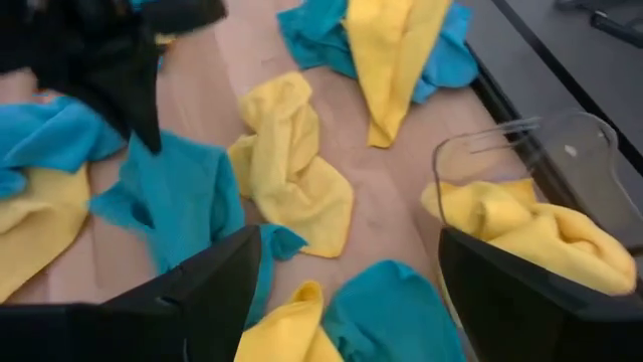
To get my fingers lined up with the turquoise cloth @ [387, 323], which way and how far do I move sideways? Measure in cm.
4.8 centimetres right to line up with the turquoise cloth @ [387, 323].

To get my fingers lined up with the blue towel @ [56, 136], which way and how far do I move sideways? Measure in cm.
30.4 centimetres left to line up with the blue towel @ [56, 136].

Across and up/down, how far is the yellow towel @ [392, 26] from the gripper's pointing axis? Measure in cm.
The sideways and vertical offset from the gripper's axis to the yellow towel @ [392, 26] is 6.9 centimetres right and 9.4 centimetres up.

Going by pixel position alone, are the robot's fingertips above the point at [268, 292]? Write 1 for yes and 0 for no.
1.

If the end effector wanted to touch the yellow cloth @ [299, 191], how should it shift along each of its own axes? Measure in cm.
The TCP reaches the yellow cloth @ [299, 191] after a tool-frame translation of 3.7 centimetres left, 7.6 centimetres down and 22.9 centimetres forward.

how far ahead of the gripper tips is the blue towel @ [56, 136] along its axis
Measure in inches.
The blue towel @ [56, 136] is 9.9 inches ahead.

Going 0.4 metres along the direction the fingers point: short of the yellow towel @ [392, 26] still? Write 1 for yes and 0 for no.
0

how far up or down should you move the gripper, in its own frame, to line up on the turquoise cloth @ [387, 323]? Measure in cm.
The up/down offset of the turquoise cloth @ [387, 323] from the tool axis, in gripper coordinates, is 17.3 centimetres down.

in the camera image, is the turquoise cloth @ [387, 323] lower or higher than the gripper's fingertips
The turquoise cloth @ [387, 323] is lower in the camera image.

